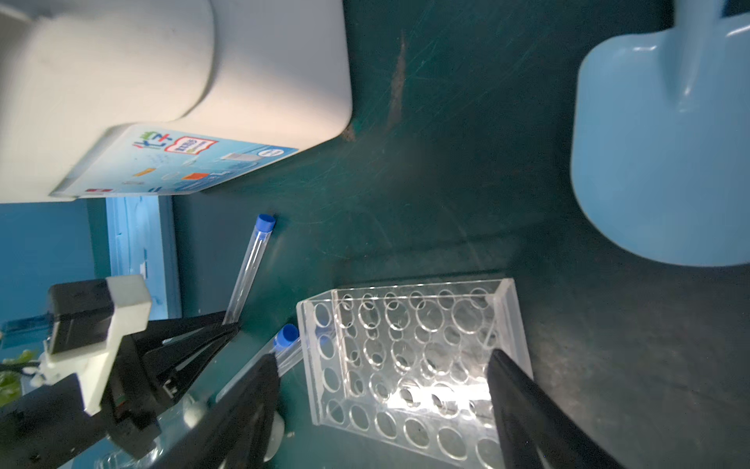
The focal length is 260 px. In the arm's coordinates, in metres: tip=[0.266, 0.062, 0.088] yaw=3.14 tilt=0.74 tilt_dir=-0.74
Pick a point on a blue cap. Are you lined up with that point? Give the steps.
Blue cap: pixel (264, 223)
Going straight down, the gripper lands at: (448, 303)
Gap right in the picture ≈ -0.175 m
Gap up in the picture ≈ 0.044 m
Picture right, in the arm's axes = (cos(yaw), sin(yaw)) = (cos(3.14), sin(3.14)) = (-1.000, 0.002)
Picture up, in the arm's axes = (-sin(yaw), cos(yaw)) = (-0.002, -1.000)
Move = gap right · picture right + gap up · picture up = -0.175 · (-1.000, 0.002) + 0.044 · (-0.002, -1.000) = (0.175, -0.044) m
Goal = tip + move = (0.266, 0.062) + (0.175, -0.044) = (0.441, 0.018) m
Distance to move = √(0.175² + (-0.044)²) = 0.180 m
Lined up (within 0.02 m)? 0.180 ≥ 0.02, so no
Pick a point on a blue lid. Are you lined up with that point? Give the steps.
Blue lid: pixel (287, 334)
Going straight down, the gripper lands at: (448, 303)
Gap right in the picture ≈ -0.139 m
Gap up in the picture ≈ -0.046 m
Picture right, in the arm's axes = (cos(yaw), sin(yaw)) = (cos(3.14), sin(3.14)) = (-1.000, 0.002)
Picture up, in the arm's axes = (-sin(yaw), cos(yaw)) = (-0.002, -1.000)
Move = gap right · picture right + gap up · picture up = -0.139 · (-1.000, 0.002) + (-0.046) · (-0.002, -1.000) = (0.139, 0.046) m
Goal = tip + move = (0.266, 0.062) + (0.139, 0.046) = (0.405, 0.108) m
Distance to move = √(0.139² + 0.046²) = 0.146 m
Lined up (within 0.02 m)? 0.146 ≥ 0.02, so no
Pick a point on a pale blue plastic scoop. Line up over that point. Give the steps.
Pale blue plastic scoop: pixel (660, 163)
Going straight down, the gripper lands at: (448, 303)
Gap right in the picture ≈ 0.090 m
Gap up in the picture ≈ 0.069 m
Picture right, in the arm's axes = (cos(yaw), sin(yaw)) = (cos(3.14), sin(3.14)) = (-1.000, 0.002)
Picture up, in the arm's axes = (-sin(yaw), cos(yaw)) = (-0.002, -1.000)
Move = gap right · picture right + gap up · picture up = 0.090 · (-1.000, 0.002) + 0.069 · (-0.002, -1.000) = (-0.090, -0.069) m
Goal = tip + move = (0.266, 0.062) + (-0.090, -0.069) = (0.176, -0.007) m
Distance to move = √((-0.090)² + (-0.069)²) = 0.113 m
Lined up before the move (within 0.02 m)? 0.113 ≥ 0.02, so no
